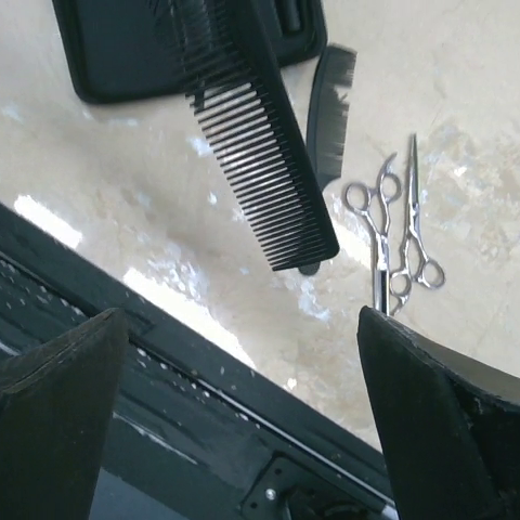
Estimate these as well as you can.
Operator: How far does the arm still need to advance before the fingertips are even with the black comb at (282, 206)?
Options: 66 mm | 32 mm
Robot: 32 mm
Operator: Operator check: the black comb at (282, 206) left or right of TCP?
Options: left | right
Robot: right
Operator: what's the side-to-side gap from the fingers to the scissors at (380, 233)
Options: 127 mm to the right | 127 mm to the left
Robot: 127 mm to the right
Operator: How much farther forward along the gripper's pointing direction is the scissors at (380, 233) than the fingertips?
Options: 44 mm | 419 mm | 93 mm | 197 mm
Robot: 197 mm
